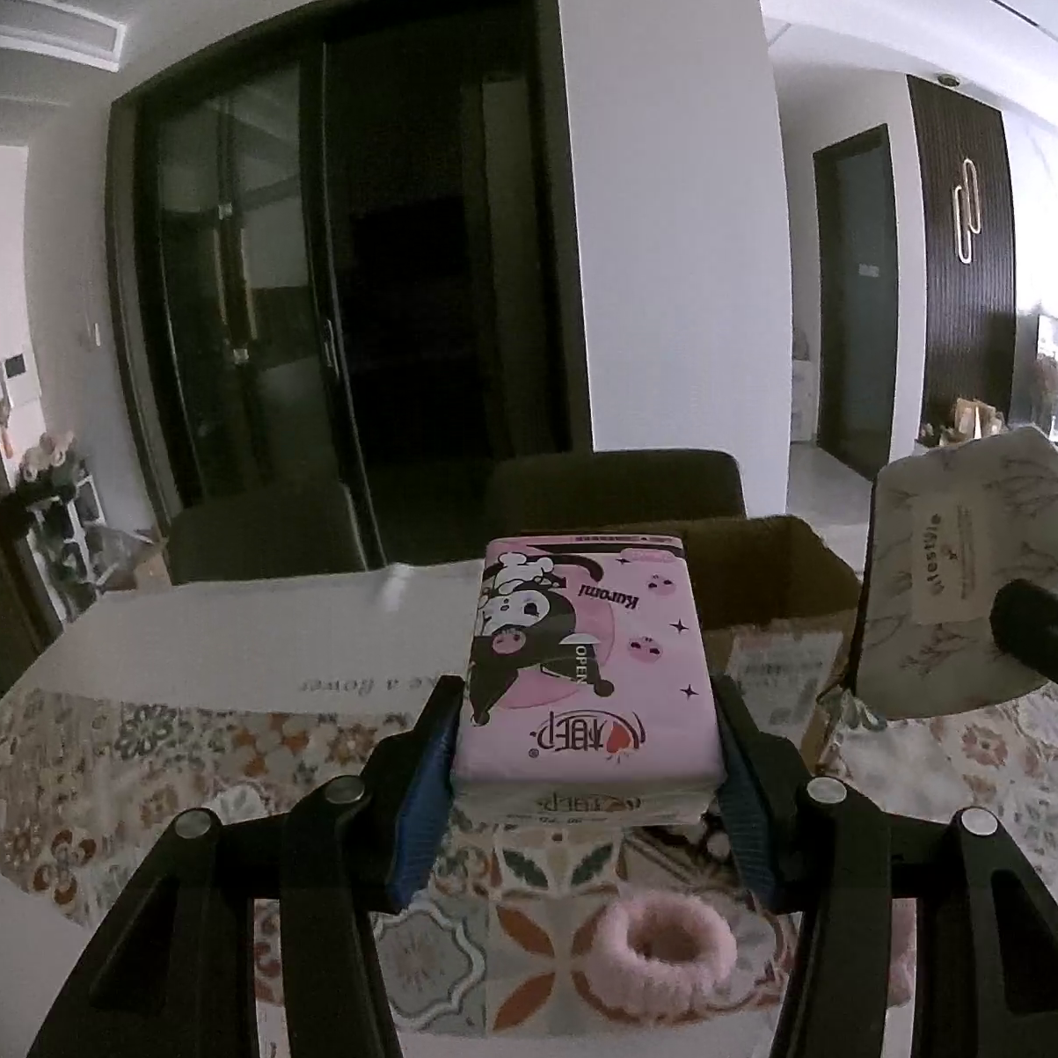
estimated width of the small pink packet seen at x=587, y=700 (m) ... 0.049
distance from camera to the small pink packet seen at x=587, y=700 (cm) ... 10.3
